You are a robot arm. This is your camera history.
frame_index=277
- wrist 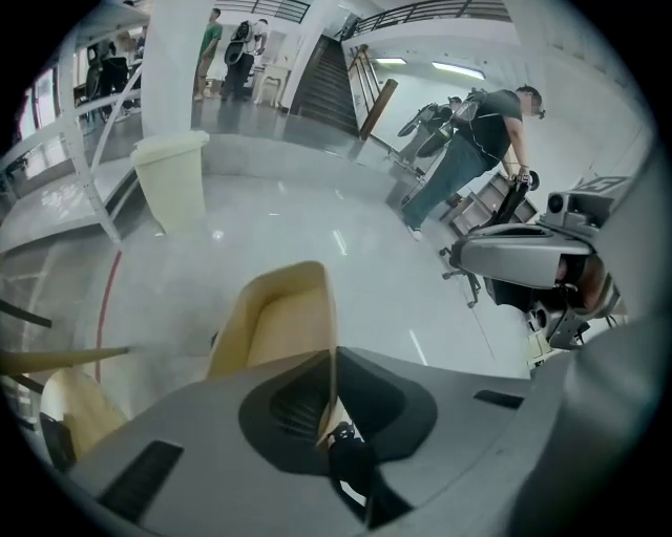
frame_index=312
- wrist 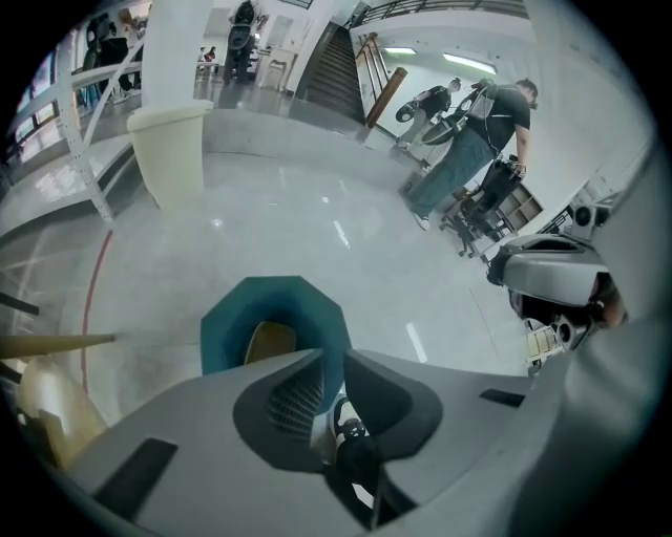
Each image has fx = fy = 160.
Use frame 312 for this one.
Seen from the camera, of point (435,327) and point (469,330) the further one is point (469,330).
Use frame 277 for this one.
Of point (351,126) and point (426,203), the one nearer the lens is point (426,203).
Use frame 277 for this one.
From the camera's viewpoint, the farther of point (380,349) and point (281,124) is point (281,124).
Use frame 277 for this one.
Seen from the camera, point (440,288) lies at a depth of 4.0 feet.
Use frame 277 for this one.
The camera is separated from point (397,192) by 5.4 feet.
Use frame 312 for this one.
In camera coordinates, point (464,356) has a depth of 2.6 feet.
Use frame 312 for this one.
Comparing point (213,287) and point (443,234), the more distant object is point (443,234).
